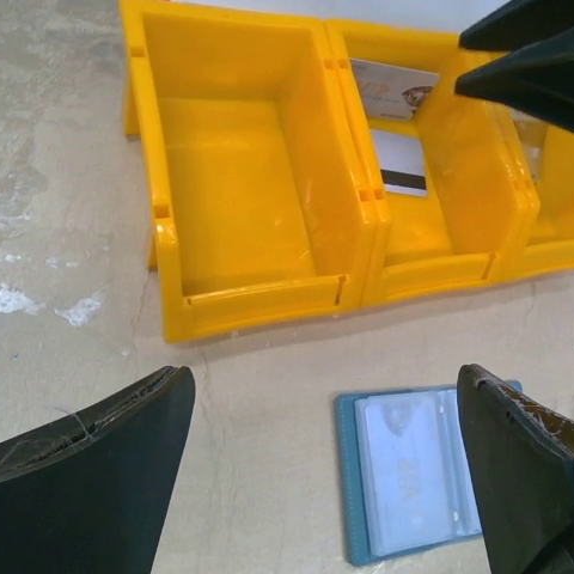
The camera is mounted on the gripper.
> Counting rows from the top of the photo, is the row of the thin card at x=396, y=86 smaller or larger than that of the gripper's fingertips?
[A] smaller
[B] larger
[A]
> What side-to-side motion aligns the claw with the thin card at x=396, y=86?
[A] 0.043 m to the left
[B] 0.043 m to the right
[B]
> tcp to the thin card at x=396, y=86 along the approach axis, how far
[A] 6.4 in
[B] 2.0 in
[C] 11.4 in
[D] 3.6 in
[C]
